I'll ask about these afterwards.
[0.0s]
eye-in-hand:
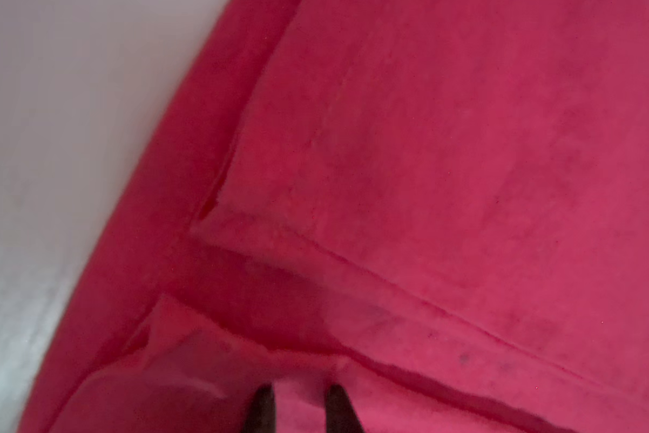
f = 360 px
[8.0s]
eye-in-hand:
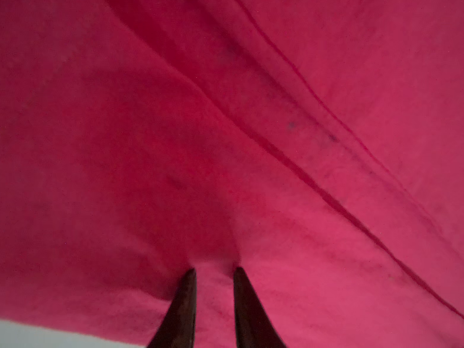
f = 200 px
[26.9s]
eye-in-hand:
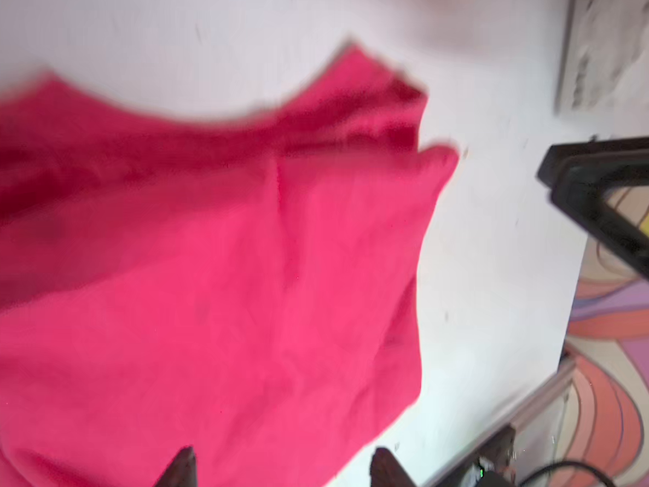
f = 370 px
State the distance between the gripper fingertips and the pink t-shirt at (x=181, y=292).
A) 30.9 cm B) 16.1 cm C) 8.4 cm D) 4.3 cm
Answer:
C
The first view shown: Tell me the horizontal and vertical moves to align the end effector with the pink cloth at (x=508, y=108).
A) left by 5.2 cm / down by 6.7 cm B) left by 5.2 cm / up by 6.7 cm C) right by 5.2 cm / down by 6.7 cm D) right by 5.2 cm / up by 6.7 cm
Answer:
D
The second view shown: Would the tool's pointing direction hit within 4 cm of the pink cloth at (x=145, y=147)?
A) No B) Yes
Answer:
A
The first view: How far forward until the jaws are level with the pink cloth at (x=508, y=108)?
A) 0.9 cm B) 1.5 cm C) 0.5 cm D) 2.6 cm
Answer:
D
